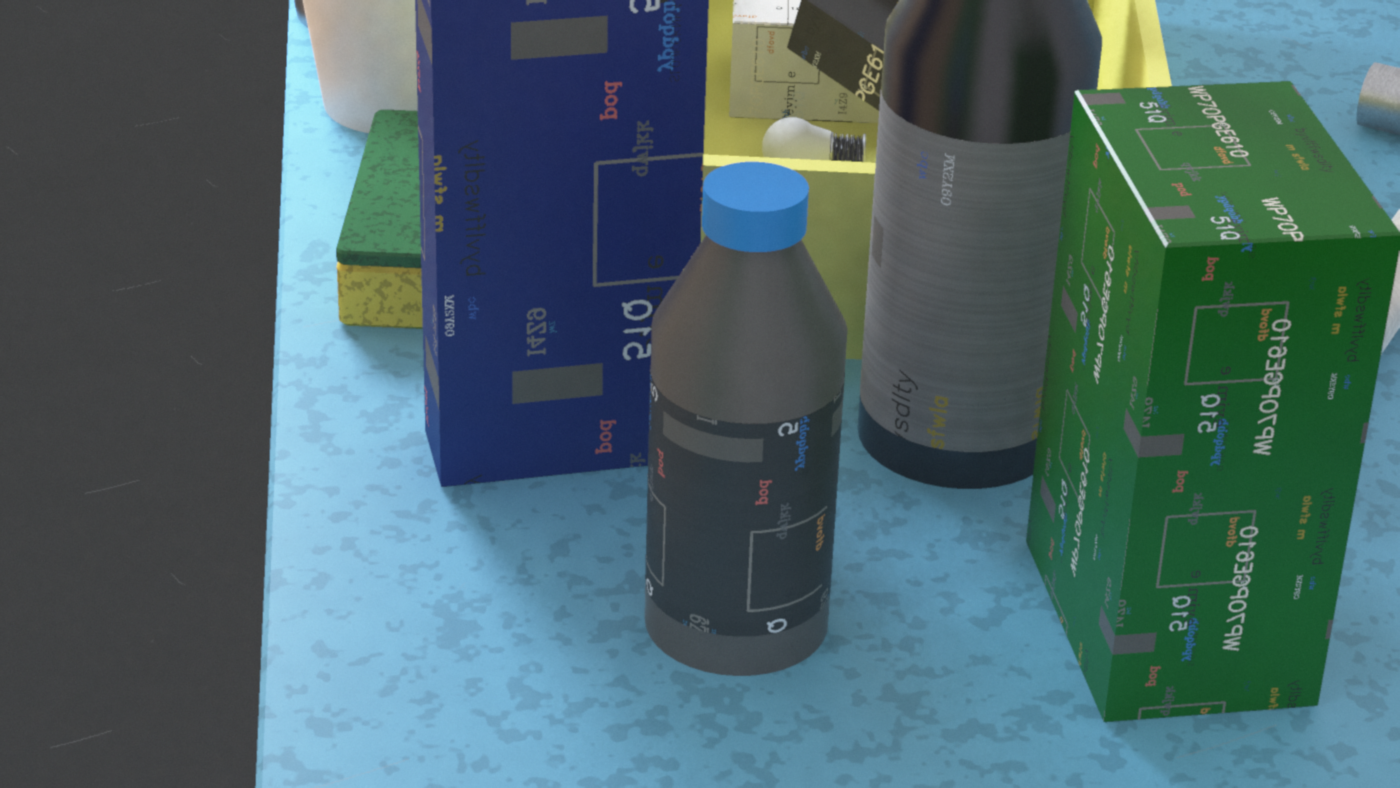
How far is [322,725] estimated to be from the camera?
0.871 meters

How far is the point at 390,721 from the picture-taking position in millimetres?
874

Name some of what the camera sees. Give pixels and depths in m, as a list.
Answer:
- box (1205, 395): 0.824 m

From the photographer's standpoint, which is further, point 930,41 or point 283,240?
point 283,240

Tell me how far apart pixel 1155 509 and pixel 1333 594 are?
2.68 inches

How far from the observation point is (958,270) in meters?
0.943

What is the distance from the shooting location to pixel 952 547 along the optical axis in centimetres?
95.8

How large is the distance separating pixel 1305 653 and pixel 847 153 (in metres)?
0.346

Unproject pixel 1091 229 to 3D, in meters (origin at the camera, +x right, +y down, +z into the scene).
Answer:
(0.114, -0.048, 0.864)

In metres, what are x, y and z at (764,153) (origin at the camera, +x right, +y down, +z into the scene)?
(0.025, -0.094, 1.156)

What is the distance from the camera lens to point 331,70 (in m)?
1.181

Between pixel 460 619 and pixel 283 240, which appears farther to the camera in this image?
pixel 283 240

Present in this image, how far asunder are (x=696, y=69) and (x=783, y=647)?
0.592 ft

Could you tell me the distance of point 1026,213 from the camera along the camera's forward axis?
0.933m

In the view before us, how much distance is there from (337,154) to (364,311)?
0.136 meters

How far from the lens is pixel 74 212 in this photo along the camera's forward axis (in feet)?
8.522

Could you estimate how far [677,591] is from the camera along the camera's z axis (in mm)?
889

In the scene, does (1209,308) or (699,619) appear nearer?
(1209,308)
